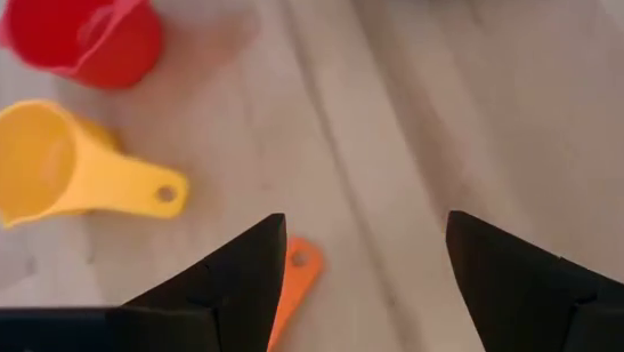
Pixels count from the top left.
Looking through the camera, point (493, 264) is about 7.9 centimetres away.
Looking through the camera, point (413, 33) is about 23.4 centimetres away.
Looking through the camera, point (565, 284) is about 6.1 centimetres away.
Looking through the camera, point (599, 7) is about 20.9 centimetres away.
